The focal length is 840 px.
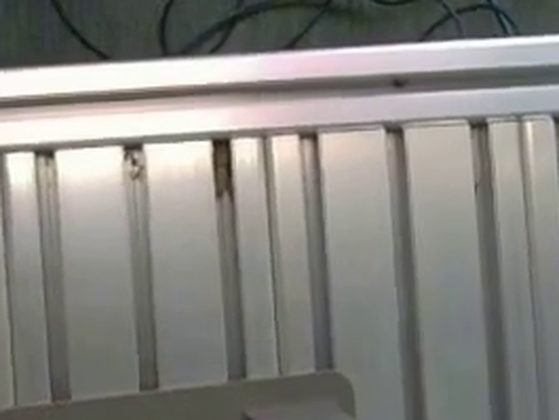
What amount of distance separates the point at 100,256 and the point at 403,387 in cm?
15.2

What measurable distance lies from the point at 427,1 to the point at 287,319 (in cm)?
101.9

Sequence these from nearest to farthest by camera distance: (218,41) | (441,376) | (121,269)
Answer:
(121,269) < (441,376) < (218,41)

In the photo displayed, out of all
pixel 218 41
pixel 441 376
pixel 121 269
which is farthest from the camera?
pixel 218 41

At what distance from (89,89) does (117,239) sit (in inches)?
2.69

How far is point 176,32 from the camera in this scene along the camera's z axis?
1228mm

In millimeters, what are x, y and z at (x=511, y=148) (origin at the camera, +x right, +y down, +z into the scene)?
(105, -28, 411)

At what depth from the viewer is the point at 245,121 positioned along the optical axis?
38.5cm

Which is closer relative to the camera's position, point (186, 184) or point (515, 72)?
point (186, 184)

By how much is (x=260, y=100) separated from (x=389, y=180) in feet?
0.228

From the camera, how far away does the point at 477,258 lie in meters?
0.405

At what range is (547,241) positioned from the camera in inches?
16.23

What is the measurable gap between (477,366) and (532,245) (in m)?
0.062

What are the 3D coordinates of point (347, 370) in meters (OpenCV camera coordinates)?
(0.030, 0.073, 0.389)

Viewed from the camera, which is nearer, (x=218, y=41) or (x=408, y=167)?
(x=408, y=167)

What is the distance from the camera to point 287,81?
0.389 metres

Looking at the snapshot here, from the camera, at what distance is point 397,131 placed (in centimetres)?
40.5

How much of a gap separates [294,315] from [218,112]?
9.8 centimetres

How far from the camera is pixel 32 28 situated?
1.182 meters

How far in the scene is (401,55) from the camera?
1.313 ft

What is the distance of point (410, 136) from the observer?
1.314ft

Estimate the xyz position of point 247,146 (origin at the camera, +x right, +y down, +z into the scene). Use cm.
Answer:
(-1.5, -2.9, 38.4)

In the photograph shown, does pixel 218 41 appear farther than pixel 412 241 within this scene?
Yes
